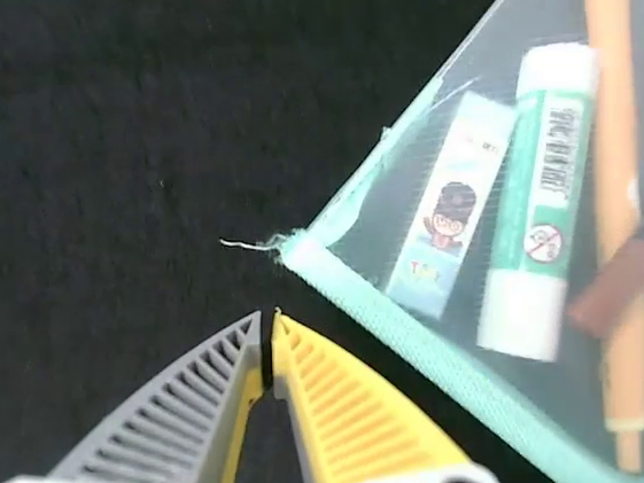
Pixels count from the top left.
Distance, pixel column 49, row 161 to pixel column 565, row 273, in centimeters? 15.8cm
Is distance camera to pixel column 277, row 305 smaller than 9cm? no
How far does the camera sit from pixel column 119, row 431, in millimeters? 88mm
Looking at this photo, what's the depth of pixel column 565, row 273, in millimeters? 142mm
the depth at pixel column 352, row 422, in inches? 3.7in
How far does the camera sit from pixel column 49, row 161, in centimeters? 16.6cm
